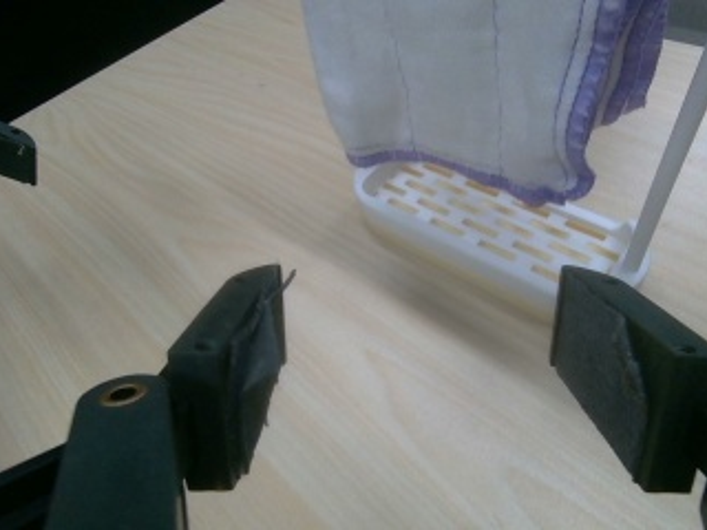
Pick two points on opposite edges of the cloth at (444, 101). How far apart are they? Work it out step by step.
Actual size ≈ 12.7 cm
Edge pixels: (325, 101), (644, 101)
Size in the image = 644 - 325 = 319 px
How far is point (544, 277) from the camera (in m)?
0.22
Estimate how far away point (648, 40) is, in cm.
16.4
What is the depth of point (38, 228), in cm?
35.0
